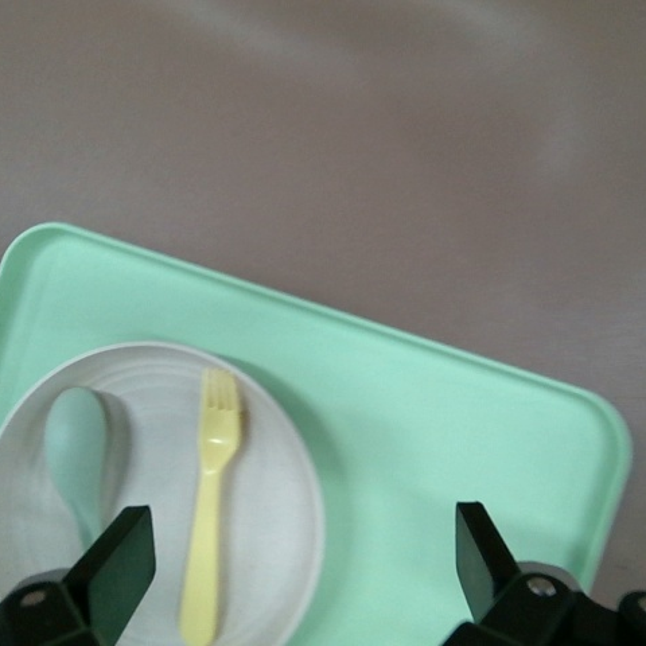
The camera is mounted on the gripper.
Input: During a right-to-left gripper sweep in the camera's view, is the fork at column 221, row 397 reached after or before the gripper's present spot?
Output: After
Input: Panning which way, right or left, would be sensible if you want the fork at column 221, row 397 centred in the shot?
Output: Left
